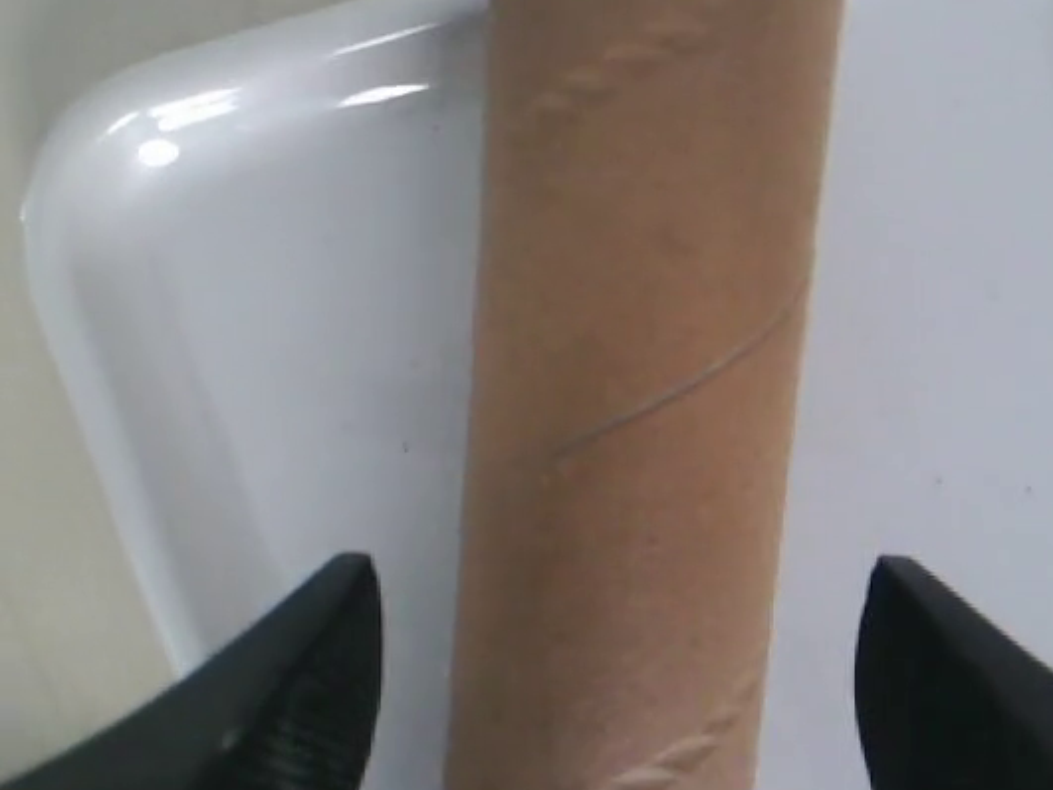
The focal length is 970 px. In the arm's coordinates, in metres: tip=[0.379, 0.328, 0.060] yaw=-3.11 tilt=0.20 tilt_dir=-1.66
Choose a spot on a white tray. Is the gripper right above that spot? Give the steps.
White tray: at (994, 328)
Spot straight below the gripper: (616, 488)
Error right in the picture ≈ 0.066 m
Error up in the picture ≈ 0.031 m
Picture right, in the arm's axes = (cos(yaw), sin(yaw)) = (cos(-3.11), sin(-3.11)) = (-1.000, -0.032)
Picture up, in the arm's axes = (-sin(yaw), cos(yaw)) = (0.032, -1.000)
Move = error right × picture right + error up × picture up = 0.066 × (-1.000, -0.032) + 0.031 × (0.032, -1.000) = (-0.065, -0.033) m
Target = tip + move = (0.379, 0.328) + (-0.065, -0.033) = (0.314, 0.295) m
Length of the move = √((-0.065)² + (-0.033)²) = 0.073 m
Lined up (within 0.02 m)? 0.073 ≥ 0.02, so no
